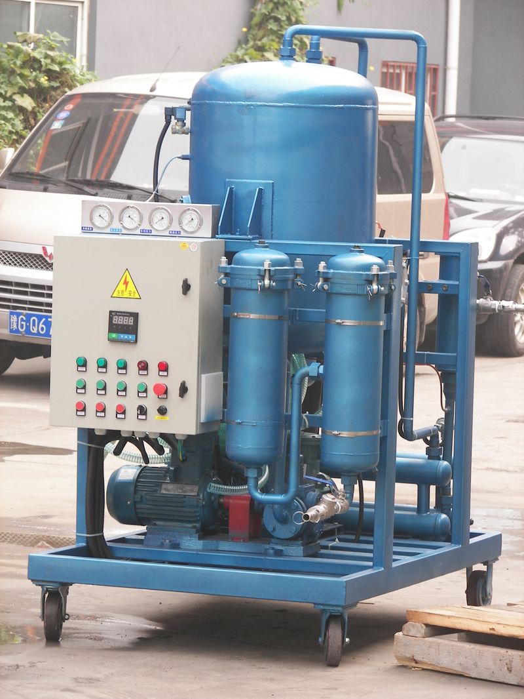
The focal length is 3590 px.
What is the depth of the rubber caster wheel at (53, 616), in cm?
1136.1
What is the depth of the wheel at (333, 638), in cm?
1100.5
